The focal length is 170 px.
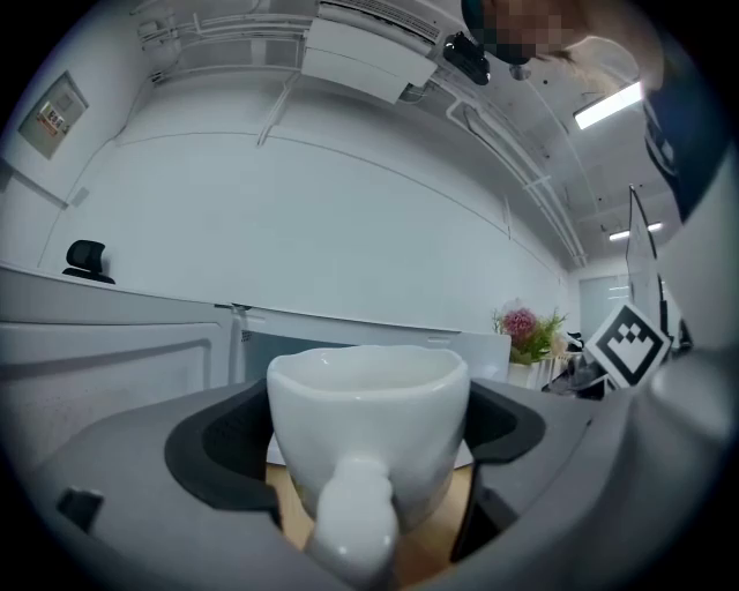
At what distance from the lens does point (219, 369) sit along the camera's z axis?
0.165m

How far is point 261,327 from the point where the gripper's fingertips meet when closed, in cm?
18.0

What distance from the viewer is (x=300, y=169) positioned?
3.187ft

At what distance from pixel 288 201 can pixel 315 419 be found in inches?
45.91

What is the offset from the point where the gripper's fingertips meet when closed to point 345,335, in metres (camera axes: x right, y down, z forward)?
(-0.039, 0.001, 0.120)

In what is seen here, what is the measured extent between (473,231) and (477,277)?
0.475 m

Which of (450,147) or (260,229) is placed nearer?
(260,229)

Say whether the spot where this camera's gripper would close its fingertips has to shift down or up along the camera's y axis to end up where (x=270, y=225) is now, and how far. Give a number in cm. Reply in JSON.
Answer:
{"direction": "up", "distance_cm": 45.2}

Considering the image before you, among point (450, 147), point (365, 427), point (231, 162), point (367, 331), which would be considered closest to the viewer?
point (365, 427)

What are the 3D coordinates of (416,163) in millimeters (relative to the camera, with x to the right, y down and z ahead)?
(437, -1217, 1350)

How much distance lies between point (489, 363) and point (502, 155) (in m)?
2.313

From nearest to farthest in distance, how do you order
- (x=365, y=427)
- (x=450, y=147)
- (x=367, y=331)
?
(x=365, y=427) < (x=367, y=331) < (x=450, y=147)

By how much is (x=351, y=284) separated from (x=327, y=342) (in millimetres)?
809

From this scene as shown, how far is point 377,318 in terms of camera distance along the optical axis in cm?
106.8

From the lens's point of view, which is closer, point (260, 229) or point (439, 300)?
point (260, 229)

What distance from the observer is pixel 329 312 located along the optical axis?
967mm

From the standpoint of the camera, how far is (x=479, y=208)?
5.312 feet

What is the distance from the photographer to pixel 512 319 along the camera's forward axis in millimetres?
282

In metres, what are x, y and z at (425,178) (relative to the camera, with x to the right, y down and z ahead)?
(0.511, -1.054, 1.356)

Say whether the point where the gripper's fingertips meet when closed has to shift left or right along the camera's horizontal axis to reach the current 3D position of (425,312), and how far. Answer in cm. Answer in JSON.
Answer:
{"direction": "right", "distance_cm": 39.7}

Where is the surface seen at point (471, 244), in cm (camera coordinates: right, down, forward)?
(97.8, -48.6, 148.2)

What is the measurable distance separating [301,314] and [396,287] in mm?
959

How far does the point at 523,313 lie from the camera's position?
27.1 cm

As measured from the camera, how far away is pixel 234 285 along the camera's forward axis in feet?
2.594

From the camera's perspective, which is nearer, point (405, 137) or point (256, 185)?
point (256, 185)

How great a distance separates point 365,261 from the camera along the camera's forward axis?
1.074 meters

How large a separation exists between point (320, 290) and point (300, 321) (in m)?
0.765
